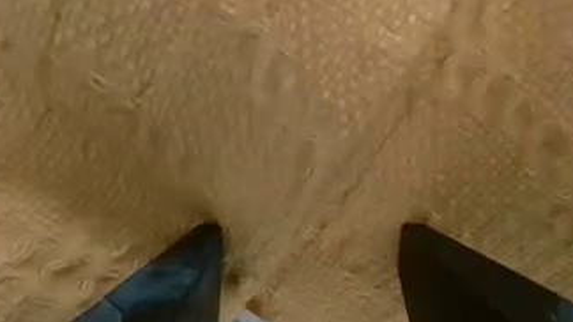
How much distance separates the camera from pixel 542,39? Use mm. 100 millimeters.
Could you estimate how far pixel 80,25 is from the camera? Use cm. 9.5 centimeters.
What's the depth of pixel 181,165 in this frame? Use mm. 105 millimeters.
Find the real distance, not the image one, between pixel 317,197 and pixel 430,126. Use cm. 2.4 centimeters.
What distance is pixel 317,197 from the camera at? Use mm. 108 millimeters.
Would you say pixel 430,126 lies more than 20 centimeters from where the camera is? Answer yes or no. No.
